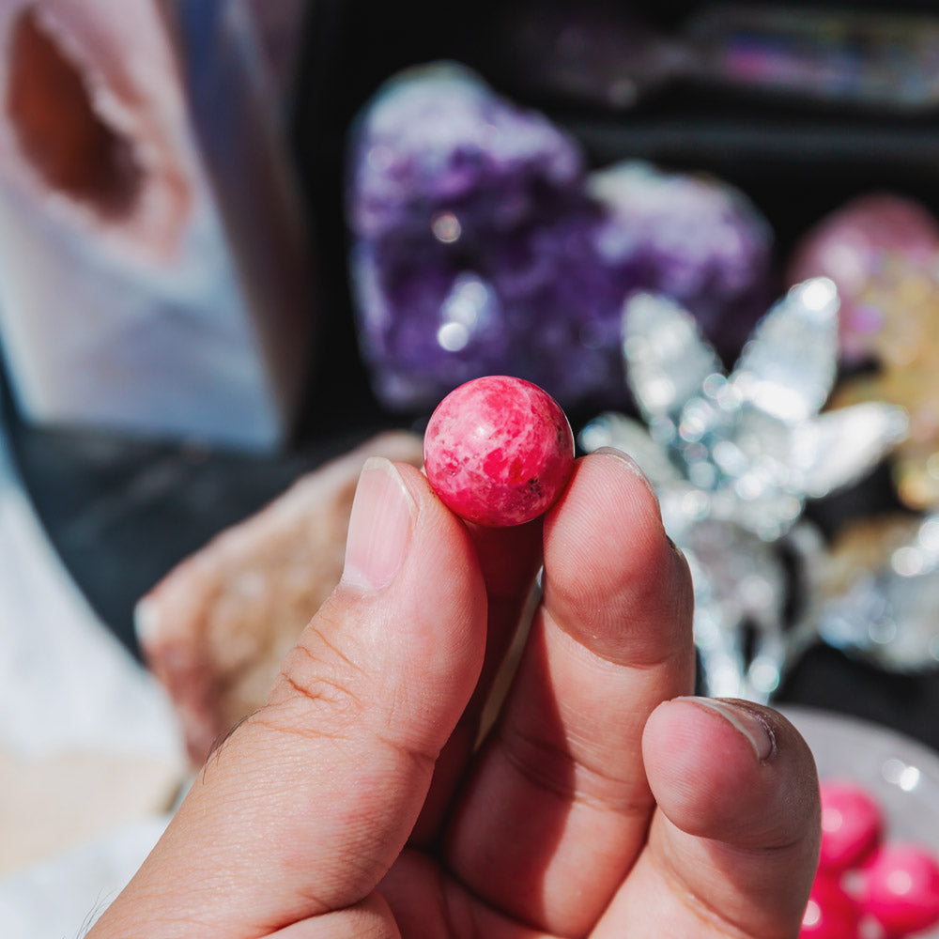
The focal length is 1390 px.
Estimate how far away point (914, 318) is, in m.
0.287
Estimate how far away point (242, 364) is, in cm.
28.7
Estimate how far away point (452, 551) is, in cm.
16.4
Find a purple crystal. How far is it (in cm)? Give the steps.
Location: (506, 248)
Edge pixels: (348, 194), (743, 332)
Size in pixels = sqrt((743 - 348)^2 + (332 - 194)^2) = 418 px
Real size: about 8.4 cm
Distance from the camera = focal length * real size / size in pixels = 1390 * 8.4 / 418 = 27.9 cm
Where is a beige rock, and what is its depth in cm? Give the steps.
Location: (252, 595)
Edge pixels: (173, 700), (395, 432)
Size in pixels = sqrt((395 - 173)^2 + (700 - 432)^2) = 348 px
Real size: about 6.1 cm
Distance from the camera = focal length * real size / size in pixels = 1390 * 6.1 / 348 = 24.4 cm
